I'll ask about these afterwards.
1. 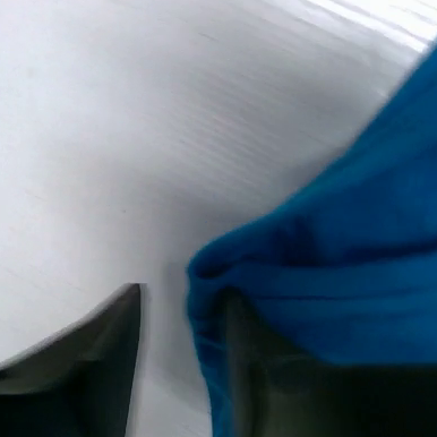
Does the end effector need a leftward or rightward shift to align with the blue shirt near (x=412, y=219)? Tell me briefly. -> Should be right.
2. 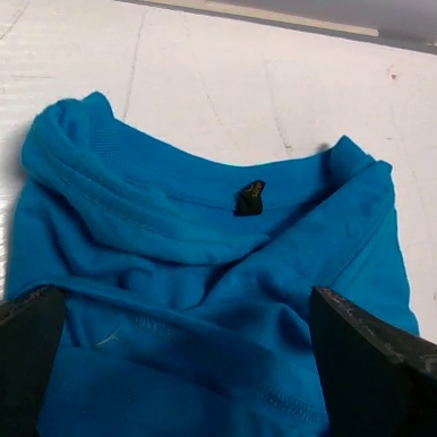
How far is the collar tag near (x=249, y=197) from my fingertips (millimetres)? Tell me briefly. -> Close to 60 millimetres.
